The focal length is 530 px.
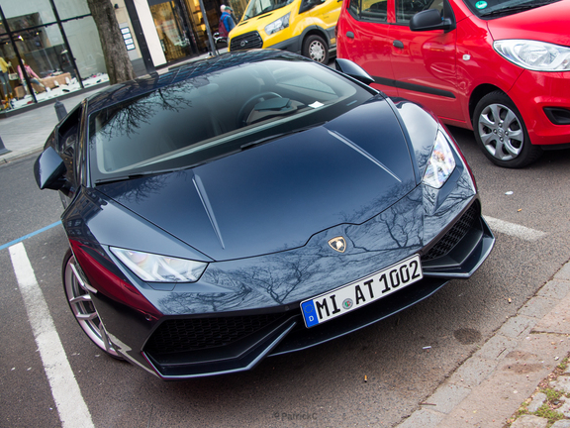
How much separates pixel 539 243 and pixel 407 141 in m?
1.14

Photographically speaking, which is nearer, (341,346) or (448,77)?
(341,346)

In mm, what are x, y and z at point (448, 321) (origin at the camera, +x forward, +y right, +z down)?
(2635, 824, 540)

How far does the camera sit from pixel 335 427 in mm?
2149

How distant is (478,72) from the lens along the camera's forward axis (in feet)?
13.4

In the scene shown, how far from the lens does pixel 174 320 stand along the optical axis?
2.19 meters

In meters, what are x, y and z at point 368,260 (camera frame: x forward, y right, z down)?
(2.20, 0.35, 0.19)

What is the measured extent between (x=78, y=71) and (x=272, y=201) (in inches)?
718

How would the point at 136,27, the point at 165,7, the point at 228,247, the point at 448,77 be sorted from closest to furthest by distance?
the point at 228,247
the point at 448,77
the point at 136,27
the point at 165,7

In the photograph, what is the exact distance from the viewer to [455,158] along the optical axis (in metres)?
2.68

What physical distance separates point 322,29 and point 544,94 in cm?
776

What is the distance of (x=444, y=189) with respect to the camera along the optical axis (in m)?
2.49

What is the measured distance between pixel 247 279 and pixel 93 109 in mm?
2064

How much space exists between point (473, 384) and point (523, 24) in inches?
109

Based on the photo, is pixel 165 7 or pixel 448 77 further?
pixel 165 7

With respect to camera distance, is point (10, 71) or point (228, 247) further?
point (10, 71)

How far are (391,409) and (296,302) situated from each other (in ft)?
1.97

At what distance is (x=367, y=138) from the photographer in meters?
2.76

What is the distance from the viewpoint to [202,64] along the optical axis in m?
3.91

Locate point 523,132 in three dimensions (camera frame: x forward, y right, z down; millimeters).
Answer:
(3928, 1796, -614)

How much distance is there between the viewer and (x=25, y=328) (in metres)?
3.67

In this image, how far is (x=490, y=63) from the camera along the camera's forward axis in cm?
394

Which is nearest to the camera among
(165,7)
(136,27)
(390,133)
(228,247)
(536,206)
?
(228,247)
